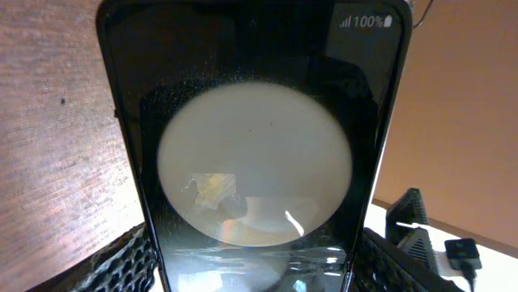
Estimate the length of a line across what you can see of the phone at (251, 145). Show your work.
Real size ≈ 7.2 cm
Endpoints: (126, 145), (384, 145)
Size in the image = 384 - 126 = 258 px
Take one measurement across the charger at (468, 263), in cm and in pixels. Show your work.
Real size ≈ 3.8 cm
Endpoints: (453, 268), (479, 260)
Size in the image = sqrt((479 - 453)^2 + (268 - 260)^2) = 27 px
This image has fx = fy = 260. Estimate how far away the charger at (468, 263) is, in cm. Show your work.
Distance from the camera = focal length * real size / size in the image = 260 * 3.8 / 27 = 36.6 cm
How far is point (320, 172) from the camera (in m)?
0.076
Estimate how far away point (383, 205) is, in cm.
93.5
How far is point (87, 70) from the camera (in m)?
0.104
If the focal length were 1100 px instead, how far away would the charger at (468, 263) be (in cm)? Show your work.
Distance from the camera = focal length * real size / size in the image = 1100 * 3.8 / 27 = 154.8 cm
